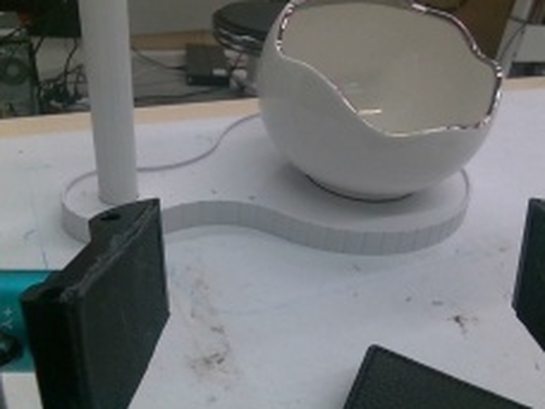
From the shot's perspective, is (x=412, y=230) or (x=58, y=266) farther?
(x=412, y=230)

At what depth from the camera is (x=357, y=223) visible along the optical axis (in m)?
0.282

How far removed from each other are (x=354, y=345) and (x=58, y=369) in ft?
0.568

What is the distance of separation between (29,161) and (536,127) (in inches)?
16.34

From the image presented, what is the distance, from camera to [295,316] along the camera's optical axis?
0.236 m

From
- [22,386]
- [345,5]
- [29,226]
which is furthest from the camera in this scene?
[345,5]

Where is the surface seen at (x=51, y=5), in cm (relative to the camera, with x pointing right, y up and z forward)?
(-98.8, 88.8, 240.7)

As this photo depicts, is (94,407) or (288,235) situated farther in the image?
(288,235)

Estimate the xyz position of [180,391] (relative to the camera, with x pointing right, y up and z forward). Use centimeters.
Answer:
(-3.5, -7.1, 19.7)

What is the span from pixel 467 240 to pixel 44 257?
0.756 feet

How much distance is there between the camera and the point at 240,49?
3.668 feet

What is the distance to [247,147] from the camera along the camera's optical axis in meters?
0.346

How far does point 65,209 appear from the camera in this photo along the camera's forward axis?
0.895ft

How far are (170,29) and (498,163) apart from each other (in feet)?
5.323

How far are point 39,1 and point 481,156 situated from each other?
2469mm

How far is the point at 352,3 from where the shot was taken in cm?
30.8

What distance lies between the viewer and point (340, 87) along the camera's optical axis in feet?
1.160

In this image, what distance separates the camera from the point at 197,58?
2.303 m

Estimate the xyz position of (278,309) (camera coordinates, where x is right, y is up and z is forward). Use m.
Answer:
(0.003, -0.049, 0.239)

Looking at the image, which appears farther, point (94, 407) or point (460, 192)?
point (460, 192)

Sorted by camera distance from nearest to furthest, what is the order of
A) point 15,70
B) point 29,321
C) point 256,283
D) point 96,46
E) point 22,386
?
1. point 29,321
2. point 22,386
3. point 96,46
4. point 256,283
5. point 15,70

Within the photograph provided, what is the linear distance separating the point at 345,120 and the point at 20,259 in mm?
170

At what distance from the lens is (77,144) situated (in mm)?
353
